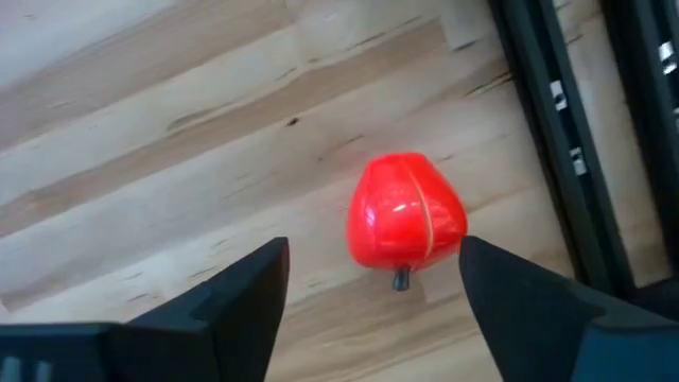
Q1. What's the range from the camera to the surface at (234, 101)? Tell me briefly.
A1. That's 192mm.

Q2. Could you tell me how far apart the surface at (661, 74) and the surface at (121, 297) really are? Tell me briefly.
A2. The distance is about 326mm.

Q3. What distance is there between the surface at (234, 101) and the surface at (99, 154)? Tell me briefly.
A3. I'd say 87mm.

Q4. In terms of depth, which comes first from the camera: the surface at (661, 135) or the surface at (366, 210)? Tell me briefly.
A4. Going with the surface at (366, 210).

